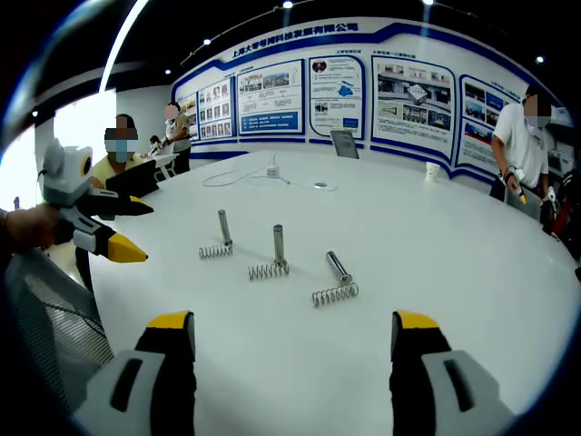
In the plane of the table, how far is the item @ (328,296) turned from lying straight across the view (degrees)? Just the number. 14
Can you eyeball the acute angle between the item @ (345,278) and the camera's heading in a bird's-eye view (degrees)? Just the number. 13
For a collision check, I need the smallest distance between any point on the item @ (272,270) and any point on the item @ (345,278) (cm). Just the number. 5.4
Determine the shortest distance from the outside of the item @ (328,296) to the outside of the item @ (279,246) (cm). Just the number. 6.5
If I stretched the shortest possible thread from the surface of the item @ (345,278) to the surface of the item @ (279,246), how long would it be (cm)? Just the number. 5.5
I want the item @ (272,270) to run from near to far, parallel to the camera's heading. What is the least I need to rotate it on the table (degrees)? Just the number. 79
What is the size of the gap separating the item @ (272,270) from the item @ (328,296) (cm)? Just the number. 4.8
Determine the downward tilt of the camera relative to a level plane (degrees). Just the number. 28
